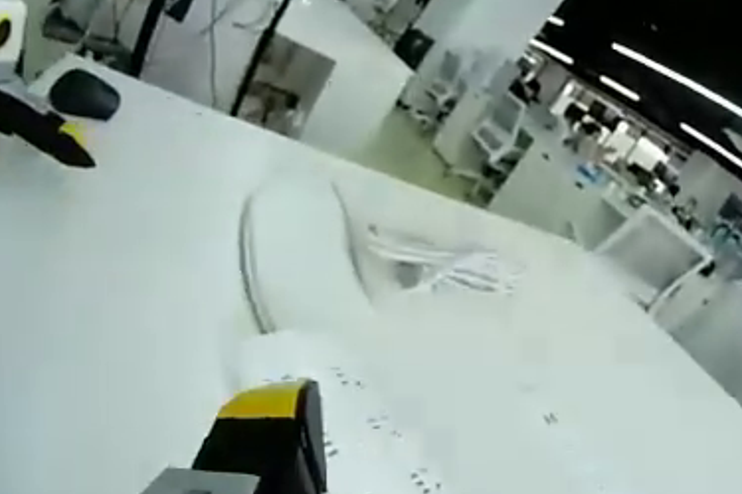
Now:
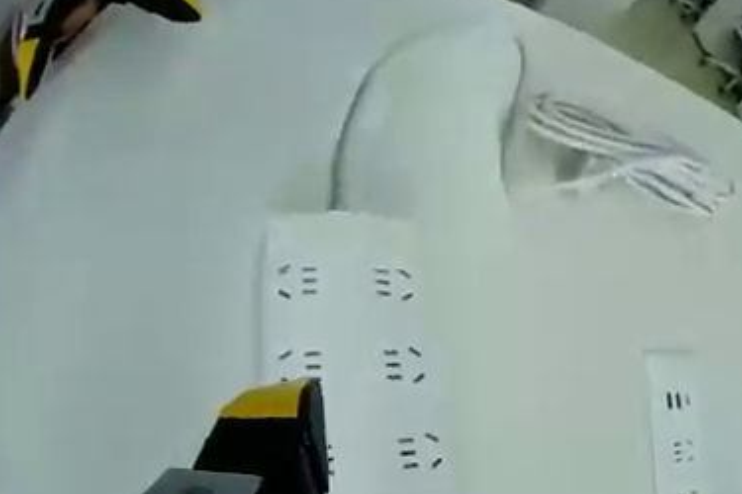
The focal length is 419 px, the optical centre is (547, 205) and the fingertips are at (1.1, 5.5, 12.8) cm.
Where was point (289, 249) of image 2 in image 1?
[260, 366]
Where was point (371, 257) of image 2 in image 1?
[320, 360]
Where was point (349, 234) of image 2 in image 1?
[295, 346]
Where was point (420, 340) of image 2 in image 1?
[383, 408]
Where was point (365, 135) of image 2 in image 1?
[264, 275]
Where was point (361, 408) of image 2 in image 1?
[368, 458]
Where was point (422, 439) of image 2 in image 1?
[421, 472]
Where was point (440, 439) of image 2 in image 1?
[432, 469]
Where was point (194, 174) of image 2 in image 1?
[134, 317]
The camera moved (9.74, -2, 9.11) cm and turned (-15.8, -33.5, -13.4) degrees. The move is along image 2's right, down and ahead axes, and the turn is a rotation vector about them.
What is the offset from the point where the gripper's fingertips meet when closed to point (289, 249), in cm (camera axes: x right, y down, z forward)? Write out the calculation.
Same point in image 1: (260, 366)
Lens distortion: too large to triangulate
Depth ≈ 20.0 cm
Right of the camera ≈ -14.3 cm
Down from the camera ≈ 2.5 cm
From the fingertips = (right, down, depth) − fingertips = (-14.3, 2.5, 20.0) − (1.1, 5.5, 12.8) = (-15.4, -3.0, 7.2) cm
Would closing now pinch that exact spot? no
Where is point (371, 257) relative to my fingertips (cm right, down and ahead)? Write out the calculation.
Same point in image 1: (320, 360)
Lens distortion: too large to triangulate
Depth ≈ 21.6 cm
Right of the camera ≈ -9.8 cm
Down from the camera ≈ 2.9 cm
From the fingertips = (right, down, depth) − fingertips = (-9.8, 2.9, 21.6) − (1.1, 5.5, 12.8) = (-10.9, -2.6, 8.8) cm
Would closing now pinch that exact spot? no
